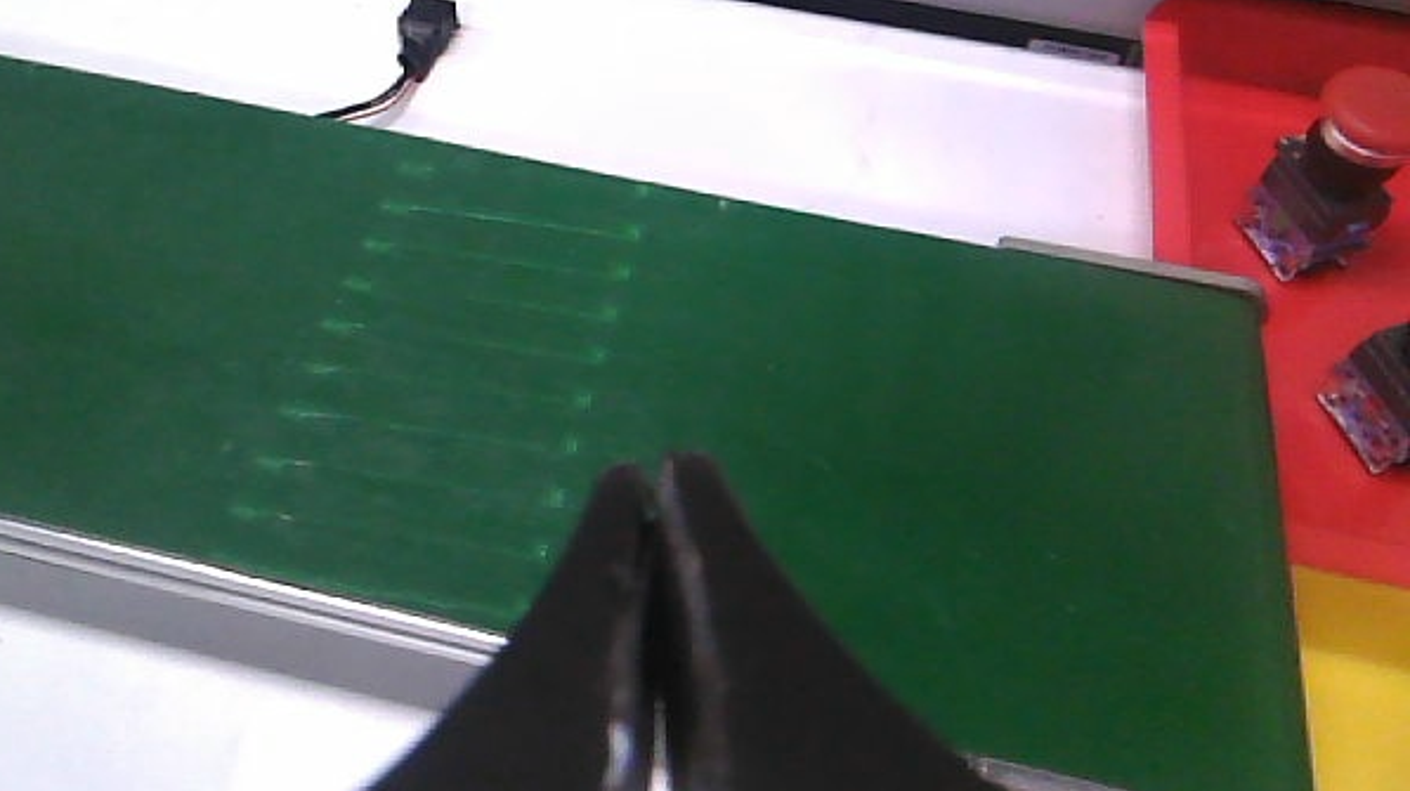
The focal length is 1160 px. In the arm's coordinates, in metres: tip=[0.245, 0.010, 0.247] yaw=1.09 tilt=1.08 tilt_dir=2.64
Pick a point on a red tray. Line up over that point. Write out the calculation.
Red tray: at (1245, 168)
Spot straight below the gripper: below the picture
Error right in the picture ≈ 0.241 m
Error up in the picture ≈ 0.273 m
Picture right, in the arm's axes = (cos(yaw), sin(yaw)) = (cos(1.09), sin(1.09)) = (0.462, 0.887)
Picture up, in the arm's axes = (-sin(yaw), cos(yaw)) = (-0.887, 0.462)
Move = error right × picture right + error up × picture up = 0.241 × (0.462, 0.887) + 0.273 × (-0.887, 0.462) = (-0.131, 0.340) m
Target = tip + move = (0.245, 0.010) + (-0.131, 0.340) = (0.114, 0.350) m
Length of the move = √((-0.131)² + 0.340²) = 0.364 m
Already lined up (within 0.02 m)? 0.364 ≥ 0.02, so no
